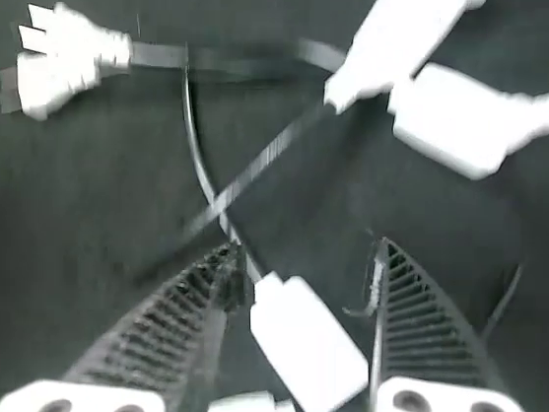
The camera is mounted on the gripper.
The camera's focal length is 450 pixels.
### Range to the surface at (x=115, y=33)? Answer in a sentence.
The surface at (x=115, y=33) sits about 0.229 meters away.

### What depth would a depth sensor at the camera report for the surface at (x=278, y=163)? Tell me briefly.
0.216 meters.

### Depth to the surface at (x=192, y=248), please. Tell me briefly.
Maybe 0.212 meters.

### Distance of the surface at (x=23, y=190) from the lens? Tell me briefly.
Depth: 0.218 meters.

### In three-dimensional space, how far apart are the surface at (x=192, y=248) and the surface at (x=23, y=190)? Tell me briefly.
Estimated: 0.088 meters.

